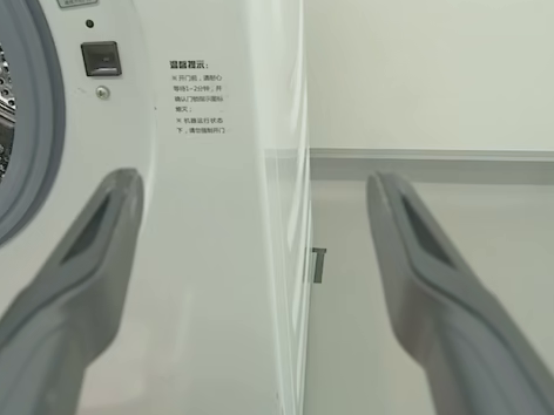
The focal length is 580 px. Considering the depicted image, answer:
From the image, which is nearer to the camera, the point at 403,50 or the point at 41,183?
the point at 41,183

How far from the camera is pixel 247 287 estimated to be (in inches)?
15.01

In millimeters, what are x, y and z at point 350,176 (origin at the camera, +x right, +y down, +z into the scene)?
(140, -59, 1168)

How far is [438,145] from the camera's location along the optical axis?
3.521ft

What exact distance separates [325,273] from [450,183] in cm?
38.9

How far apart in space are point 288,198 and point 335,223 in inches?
22.29

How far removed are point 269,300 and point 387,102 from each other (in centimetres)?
72.2

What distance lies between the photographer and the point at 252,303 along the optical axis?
0.387 meters

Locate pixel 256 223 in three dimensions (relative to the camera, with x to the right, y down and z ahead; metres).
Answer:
(-0.014, 0.011, 0.353)

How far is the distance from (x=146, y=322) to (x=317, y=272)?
0.512 meters

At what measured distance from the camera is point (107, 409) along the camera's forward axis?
1.483 feet

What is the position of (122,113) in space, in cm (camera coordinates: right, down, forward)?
(-9.5, -5.6, 34.0)

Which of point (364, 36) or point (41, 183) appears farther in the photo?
point (364, 36)

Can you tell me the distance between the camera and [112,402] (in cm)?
44.7

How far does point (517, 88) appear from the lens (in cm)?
100.2

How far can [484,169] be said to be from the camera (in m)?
1.186

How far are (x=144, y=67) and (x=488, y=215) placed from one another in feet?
2.777

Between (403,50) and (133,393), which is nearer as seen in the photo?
(133,393)

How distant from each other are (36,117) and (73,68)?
1.61 inches

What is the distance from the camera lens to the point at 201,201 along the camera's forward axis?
0.347m

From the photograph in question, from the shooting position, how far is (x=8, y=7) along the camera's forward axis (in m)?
0.308
